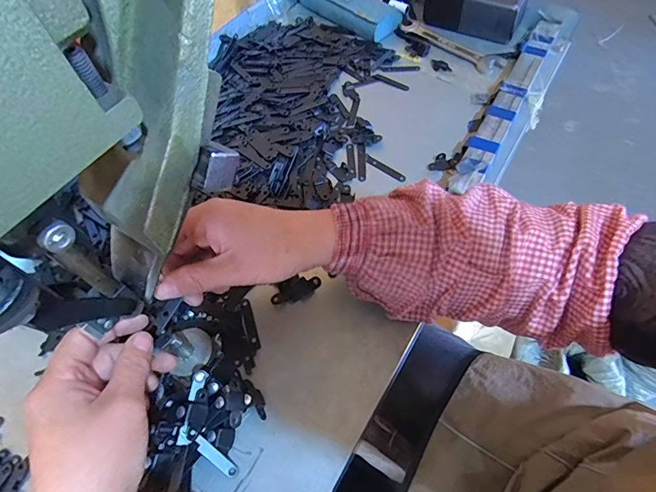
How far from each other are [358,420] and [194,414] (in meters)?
0.121

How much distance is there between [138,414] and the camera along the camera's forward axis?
0.250m

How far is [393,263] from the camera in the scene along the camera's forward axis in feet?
0.976

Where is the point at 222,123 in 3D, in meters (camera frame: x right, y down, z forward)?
(-0.121, -0.143, 0.480)

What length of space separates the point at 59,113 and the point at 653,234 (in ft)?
1.148

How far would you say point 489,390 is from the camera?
0.490 meters

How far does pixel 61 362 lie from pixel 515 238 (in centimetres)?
31.8

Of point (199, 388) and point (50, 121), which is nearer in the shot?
point (50, 121)

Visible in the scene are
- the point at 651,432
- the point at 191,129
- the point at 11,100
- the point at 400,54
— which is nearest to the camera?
the point at 11,100

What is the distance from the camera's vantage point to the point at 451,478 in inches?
17.73

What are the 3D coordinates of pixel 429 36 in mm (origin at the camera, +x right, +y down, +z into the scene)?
(142, -292, 561)

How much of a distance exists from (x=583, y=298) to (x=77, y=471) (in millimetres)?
343

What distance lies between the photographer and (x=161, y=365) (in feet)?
0.972

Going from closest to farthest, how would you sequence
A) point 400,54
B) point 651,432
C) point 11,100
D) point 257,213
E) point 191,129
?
1. point 11,100
2. point 191,129
3. point 257,213
4. point 651,432
5. point 400,54

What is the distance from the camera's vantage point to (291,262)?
11.37 inches

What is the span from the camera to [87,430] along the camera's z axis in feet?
0.755

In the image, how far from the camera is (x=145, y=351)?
0.287 meters

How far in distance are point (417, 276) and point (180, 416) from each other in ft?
0.640

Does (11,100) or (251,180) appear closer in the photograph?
(11,100)

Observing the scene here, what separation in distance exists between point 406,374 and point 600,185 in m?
1.484

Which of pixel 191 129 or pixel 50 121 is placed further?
pixel 191 129

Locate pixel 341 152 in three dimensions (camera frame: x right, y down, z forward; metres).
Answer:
(0.016, -0.105, 0.456)

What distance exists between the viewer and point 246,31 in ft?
1.881
